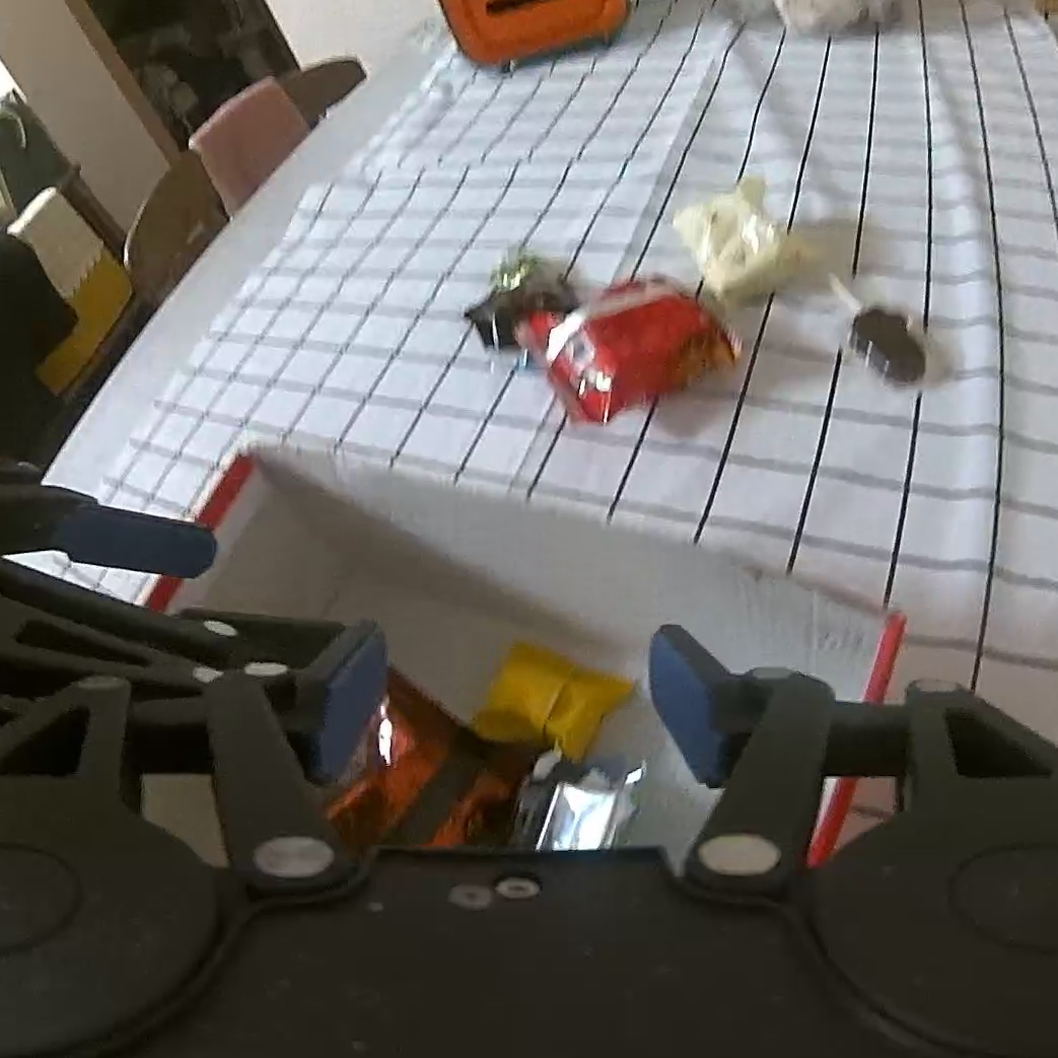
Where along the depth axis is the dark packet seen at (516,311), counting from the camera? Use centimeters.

About 44.3 centimeters from the camera.

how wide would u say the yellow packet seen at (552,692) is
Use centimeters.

Somewhere near 5.0 centimeters.

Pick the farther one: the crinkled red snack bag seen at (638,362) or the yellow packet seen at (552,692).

the crinkled red snack bag

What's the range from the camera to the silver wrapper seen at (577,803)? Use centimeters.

Approximately 25.7 centimeters.

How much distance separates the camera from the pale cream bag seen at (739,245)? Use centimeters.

Roughly 41.8 centimeters.

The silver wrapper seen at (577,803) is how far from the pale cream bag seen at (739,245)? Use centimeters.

Approximately 31.8 centimeters.

